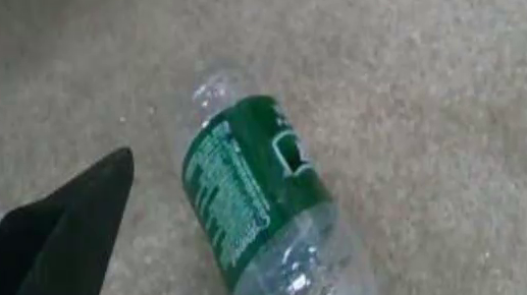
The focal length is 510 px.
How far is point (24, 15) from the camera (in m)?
0.36
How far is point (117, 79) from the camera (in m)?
0.33
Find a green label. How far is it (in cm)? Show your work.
Location: (252, 179)
Edge pixels: (198, 217), (307, 157)
Span in pixels = √((307 - 198)² + (217 - 157)²) = 124 px
Real span ≈ 5.4 cm
Distance = focal length × real span / span in pixels = 510 × 5.4 / 124 = 22.2 cm
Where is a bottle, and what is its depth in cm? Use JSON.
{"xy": [293, 262], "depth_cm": 21.2}
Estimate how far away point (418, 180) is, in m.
0.29
